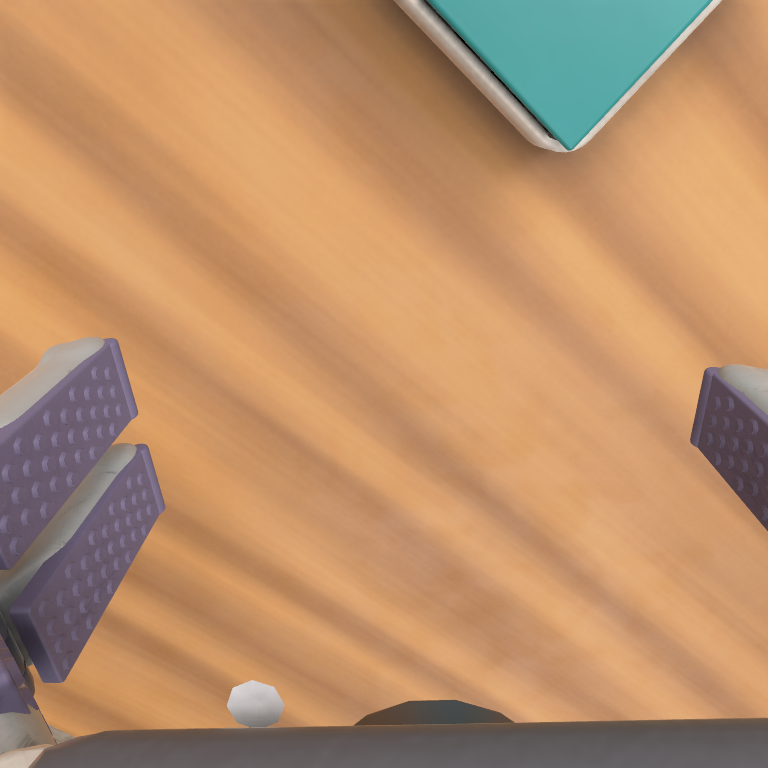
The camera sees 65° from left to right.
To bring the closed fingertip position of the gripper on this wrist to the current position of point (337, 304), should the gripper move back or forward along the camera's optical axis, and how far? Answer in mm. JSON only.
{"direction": "forward", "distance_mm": 87}

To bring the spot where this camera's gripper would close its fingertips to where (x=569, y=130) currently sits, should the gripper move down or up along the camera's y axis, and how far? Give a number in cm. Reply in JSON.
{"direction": "up", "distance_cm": 7.8}

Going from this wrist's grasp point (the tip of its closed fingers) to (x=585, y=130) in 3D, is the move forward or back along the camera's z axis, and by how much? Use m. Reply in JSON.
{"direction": "forward", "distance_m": 0.037}

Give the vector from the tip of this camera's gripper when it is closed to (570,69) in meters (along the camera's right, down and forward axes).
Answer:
(0.044, -0.092, 0.031)

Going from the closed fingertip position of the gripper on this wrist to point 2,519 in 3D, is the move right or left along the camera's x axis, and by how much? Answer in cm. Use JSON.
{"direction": "left", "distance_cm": 6.3}

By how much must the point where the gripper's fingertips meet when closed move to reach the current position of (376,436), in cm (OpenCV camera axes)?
(-1.0, 1.4, 11.1)

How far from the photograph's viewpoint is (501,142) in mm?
198

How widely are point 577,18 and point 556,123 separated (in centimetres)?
2.5

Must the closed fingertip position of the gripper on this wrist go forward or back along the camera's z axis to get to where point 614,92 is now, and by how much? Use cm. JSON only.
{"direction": "forward", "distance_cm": 3.3}

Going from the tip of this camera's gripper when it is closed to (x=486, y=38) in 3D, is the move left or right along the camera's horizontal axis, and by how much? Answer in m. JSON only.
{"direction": "right", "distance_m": 0.020}

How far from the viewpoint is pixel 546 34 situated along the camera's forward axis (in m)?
0.16

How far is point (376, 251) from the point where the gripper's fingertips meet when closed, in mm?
96

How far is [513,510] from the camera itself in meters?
0.26

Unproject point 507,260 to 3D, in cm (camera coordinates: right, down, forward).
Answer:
(4.4, -4.4, 21.5)

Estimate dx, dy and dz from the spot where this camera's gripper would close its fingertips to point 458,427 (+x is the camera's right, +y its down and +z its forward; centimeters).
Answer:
(2.3, 1.1, 11.1)

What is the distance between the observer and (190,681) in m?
0.30

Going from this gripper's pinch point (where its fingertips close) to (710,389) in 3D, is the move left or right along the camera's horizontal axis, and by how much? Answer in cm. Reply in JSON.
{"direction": "right", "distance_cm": 6.0}

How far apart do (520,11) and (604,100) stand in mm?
33

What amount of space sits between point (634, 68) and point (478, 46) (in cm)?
4.3

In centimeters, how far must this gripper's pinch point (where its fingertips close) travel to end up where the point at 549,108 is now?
9.8
